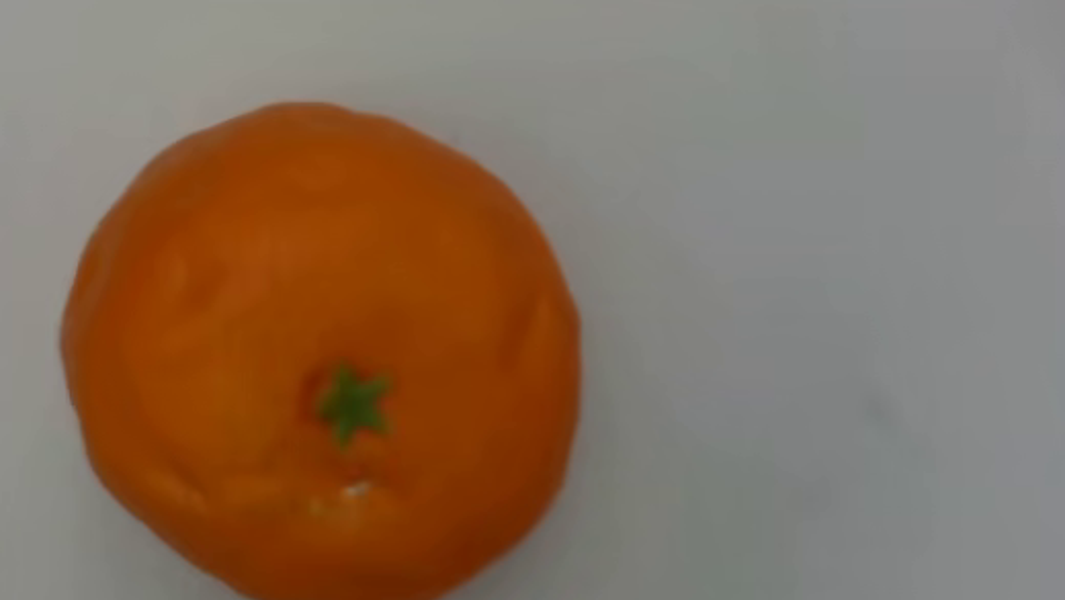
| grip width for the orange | 0.069 m. |
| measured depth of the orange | 0.151 m. |
